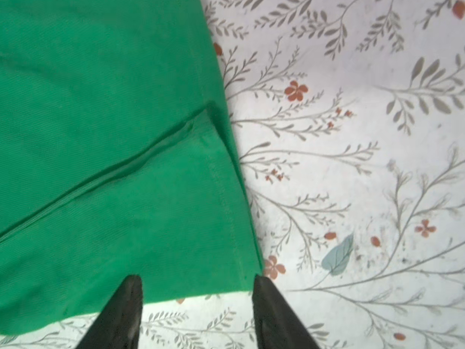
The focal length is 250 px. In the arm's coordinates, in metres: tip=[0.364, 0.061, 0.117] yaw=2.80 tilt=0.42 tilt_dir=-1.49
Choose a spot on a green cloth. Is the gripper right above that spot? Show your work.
Green cloth: pixel (41, 167)
Where the gripper would land: (218, 206)
Offset right in the image ≈ -0.151 m
Offset up in the image ≈ 0.025 m
Image right, in the arm's axes = (cos(yaw), sin(yaw)) = (cos(2.80), sin(2.80)) = (-0.942, 0.335)
Image up, in the arm's axes = (-sin(yaw), cos(yaw)) = (-0.335, -0.942)
Move = offset right * image right + offset up * image up = -0.151 * (-0.942, 0.335) + 0.025 * (-0.335, -0.942) = (0.134, -0.074) m
New position = tip + move = (0.364, 0.061) + (0.134, -0.074) = (0.498, -0.013) m
Distance to move = sqrt(0.134^2 + (-0.074)^2) = 0.153 m
Lined up (within 0.02 m)? 0.153 >= 0.02, so no
